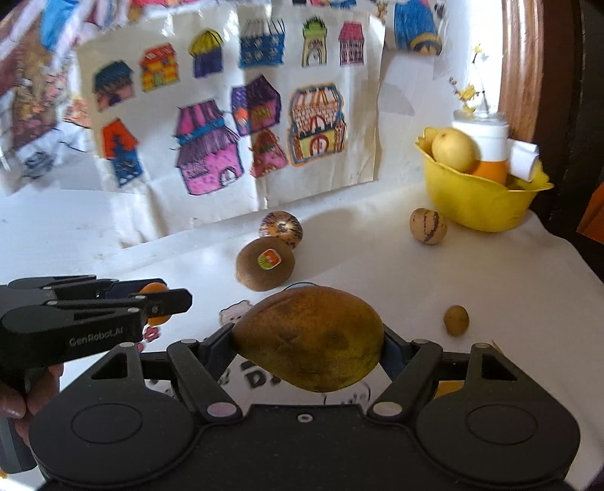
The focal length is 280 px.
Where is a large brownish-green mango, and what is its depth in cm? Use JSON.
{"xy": [308, 343], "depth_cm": 10.2}
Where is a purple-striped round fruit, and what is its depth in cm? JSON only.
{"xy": [281, 229], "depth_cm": 32.7}
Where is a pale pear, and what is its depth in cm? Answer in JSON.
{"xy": [452, 149], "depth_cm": 27.8}
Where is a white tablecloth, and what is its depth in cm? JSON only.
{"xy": [377, 249], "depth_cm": 34.4}
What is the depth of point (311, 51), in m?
0.27
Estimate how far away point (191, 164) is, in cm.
29.9
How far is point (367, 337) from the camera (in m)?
0.11
